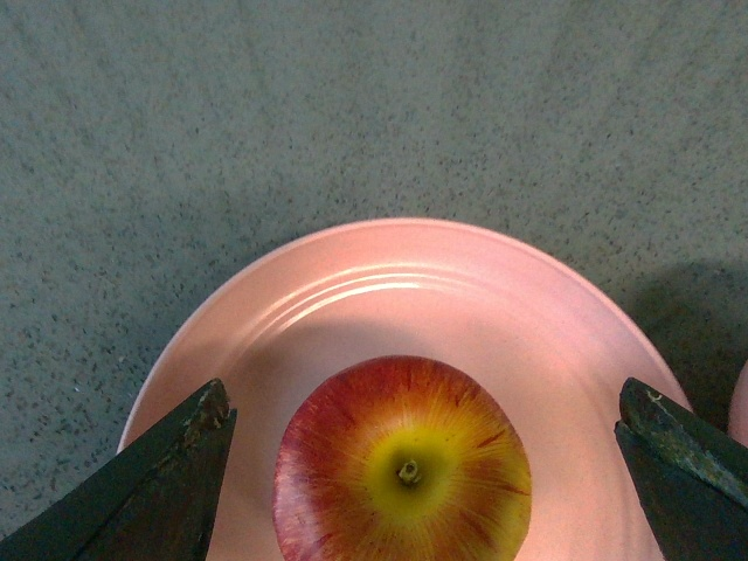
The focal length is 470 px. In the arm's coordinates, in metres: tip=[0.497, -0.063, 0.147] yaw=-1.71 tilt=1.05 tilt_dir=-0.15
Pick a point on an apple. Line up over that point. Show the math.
Apple: pixel (403, 466)
Going straight down, the gripper lands at: (403, 416)
Gap right in the picture ≈ 0.000 m
Gap up in the picture ≈ -0.013 m
Picture right, in the arm's axes = (cos(yaw), sin(yaw)) = (cos(-1.71), sin(-1.71)) = (-0.139, -0.990)
Picture up, in the arm's axes = (-sin(yaw), cos(yaw)) = (0.990, -0.139)
Move = gap right · picture right + gap up · picture up = 0.000 · (-0.139, -0.990) + (-0.013) · (0.990, -0.139) = (-0.013, 0.002) m
Goal = tip + move = (0.497, -0.063) + (-0.013, 0.002) = (0.484, -0.061) m
Length of the move = √((-0.013)² + 0.002²) = 0.013 m
Lined up before the move (within 0.02 m)? 0.013 < 0.02, so yes
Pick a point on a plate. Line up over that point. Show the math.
Plate: pixel (399, 292)
Going straight down, the gripper lands at: (403, 416)
Gap right in the picture ≈ 0.005 m
Gap up in the picture ≈ 0.068 m
Picture right, in the arm's axes = (cos(yaw), sin(yaw)) = (cos(-1.71), sin(-1.71)) = (-0.139, -0.990)
Picture up, in the arm's axes = (-sin(yaw), cos(yaw)) = (0.990, -0.139)
Move = gap right · picture right + gap up · picture up = 0.005 · (-0.139, -0.990) + 0.068 · (0.990, -0.139) = (0.067, -0.014) m
Goal = tip + move = (0.497, -0.063) + (0.067, -0.014) = (0.564, -0.077) m
Length of the move = √(0.067² + (-0.014)²) = 0.068 m
Lined up before the move (within 0.02 m)? 0.068 ≥ 0.02, so no
